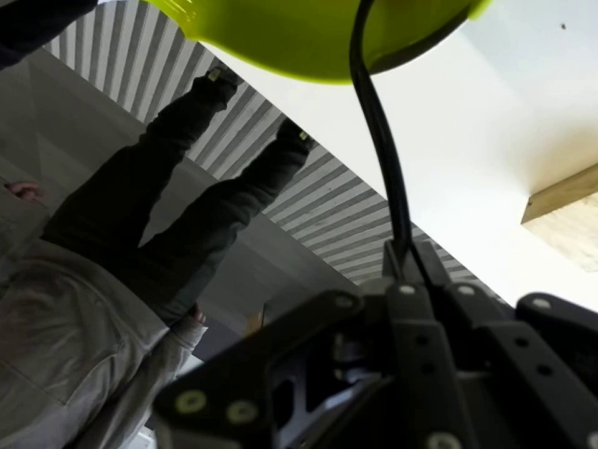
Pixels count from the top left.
The spot at pixel 295,270 sits deeper in the scene than the spot at pixel 124,69, by 99.0 cm.
From the spot at pixel 124,69 to the spot at pixel 427,279 it is 206.6 cm.
The spot at pixel 570,98 and the spot at pixel 448,196 are 13.2 cm apart.
The photo places the spot at pixel 448,196 at a depth of 36.8 cm.
Taking depth into account, the spot at pixel 268,284 and the spot at pixel 295,270 are 50.9 cm apart.
In this image, the depth of the spot at pixel 570,98 is roughly 24.9 cm.
The distance between the lens and the spot at pixel 427,279 is 13.6 cm.
From the lens, the spot at pixel 268,284 is about 337.8 cm away.
